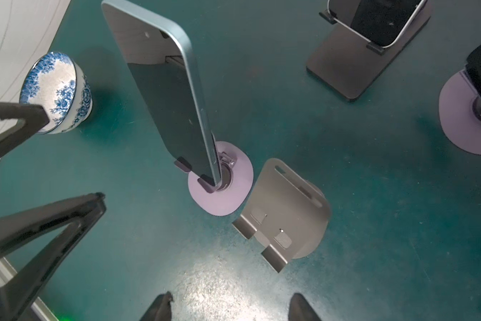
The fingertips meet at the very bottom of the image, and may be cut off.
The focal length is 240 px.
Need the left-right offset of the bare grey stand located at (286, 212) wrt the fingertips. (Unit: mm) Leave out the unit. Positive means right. 46
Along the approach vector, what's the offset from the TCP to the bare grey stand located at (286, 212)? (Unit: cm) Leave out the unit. 9.2
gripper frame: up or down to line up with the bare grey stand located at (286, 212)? down
